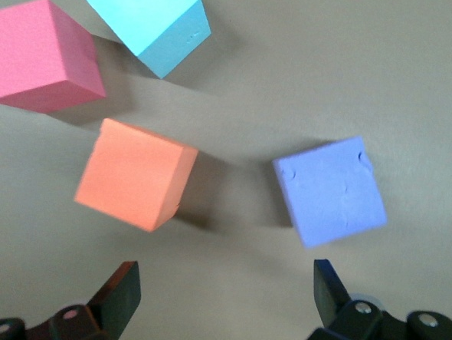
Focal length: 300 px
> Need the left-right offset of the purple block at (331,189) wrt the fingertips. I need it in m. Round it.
The left/right gap between the gripper fingers and the purple block at (331,189) measures 0.07 m to the right.
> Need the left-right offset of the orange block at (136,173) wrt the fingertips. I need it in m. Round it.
The left/right gap between the gripper fingers and the orange block at (136,173) measures 0.06 m to the left.
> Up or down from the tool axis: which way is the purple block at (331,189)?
In the gripper's own frame, pointing straight at the purple block at (331,189) requires the gripper to move up.
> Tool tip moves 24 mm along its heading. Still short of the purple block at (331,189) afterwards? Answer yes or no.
Yes.
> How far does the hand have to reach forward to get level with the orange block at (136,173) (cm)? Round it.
Counting only the direction the gripper points, the orange block at (136,173) is ahead of the jaw tips by 4 cm.
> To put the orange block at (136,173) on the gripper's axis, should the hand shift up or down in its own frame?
In the tool frame, pointing straight at the orange block at (136,173) requires the gripper to move up.
